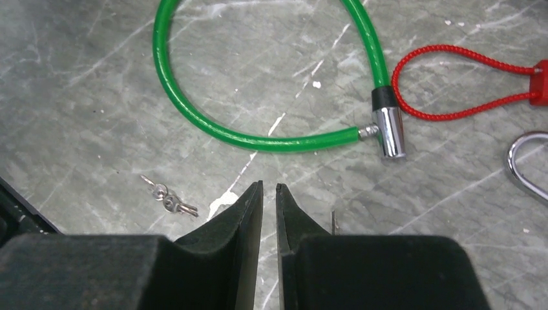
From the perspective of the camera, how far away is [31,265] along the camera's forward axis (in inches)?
1.24

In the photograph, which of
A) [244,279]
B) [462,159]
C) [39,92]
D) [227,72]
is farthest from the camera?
[39,92]

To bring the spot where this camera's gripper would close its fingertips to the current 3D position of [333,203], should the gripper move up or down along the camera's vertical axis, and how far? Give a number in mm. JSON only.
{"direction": "down", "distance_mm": 23}

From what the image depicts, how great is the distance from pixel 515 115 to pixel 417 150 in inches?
3.21

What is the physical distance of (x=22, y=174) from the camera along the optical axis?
0.917ft

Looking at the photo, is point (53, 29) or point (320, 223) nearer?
point (320, 223)

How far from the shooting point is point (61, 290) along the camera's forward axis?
1.17 inches

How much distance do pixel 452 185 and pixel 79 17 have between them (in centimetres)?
38.7

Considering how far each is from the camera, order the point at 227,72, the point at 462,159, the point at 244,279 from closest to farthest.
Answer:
the point at 244,279
the point at 462,159
the point at 227,72

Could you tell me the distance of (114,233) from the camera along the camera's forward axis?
26.2cm

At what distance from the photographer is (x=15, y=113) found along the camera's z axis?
28.6 centimetres

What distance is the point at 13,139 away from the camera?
284 mm

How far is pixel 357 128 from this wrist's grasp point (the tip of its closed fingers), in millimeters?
111

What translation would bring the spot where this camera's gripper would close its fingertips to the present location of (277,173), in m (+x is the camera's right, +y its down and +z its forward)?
(0.004, -0.001, 0.096)

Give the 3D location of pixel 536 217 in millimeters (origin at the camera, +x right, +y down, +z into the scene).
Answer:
(201, 50, 216)

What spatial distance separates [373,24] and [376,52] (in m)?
0.033

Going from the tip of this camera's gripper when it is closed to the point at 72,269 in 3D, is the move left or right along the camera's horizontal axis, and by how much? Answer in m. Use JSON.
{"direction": "left", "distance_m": 0.017}

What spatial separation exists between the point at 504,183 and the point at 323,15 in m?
0.206

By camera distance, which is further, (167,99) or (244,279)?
(167,99)

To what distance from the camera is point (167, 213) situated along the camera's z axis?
25.6 centimetres

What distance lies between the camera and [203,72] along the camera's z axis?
0.859ft

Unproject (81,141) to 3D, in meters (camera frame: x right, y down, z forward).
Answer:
(-0.194, -0.012, 0.274)

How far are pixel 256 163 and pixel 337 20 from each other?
0.481 feet

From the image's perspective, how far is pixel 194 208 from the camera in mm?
253

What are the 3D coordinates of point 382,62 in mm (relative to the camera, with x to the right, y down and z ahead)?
(85, -75, 230)

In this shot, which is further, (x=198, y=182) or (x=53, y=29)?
(x=53, y=29)

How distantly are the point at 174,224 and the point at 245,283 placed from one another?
194mm
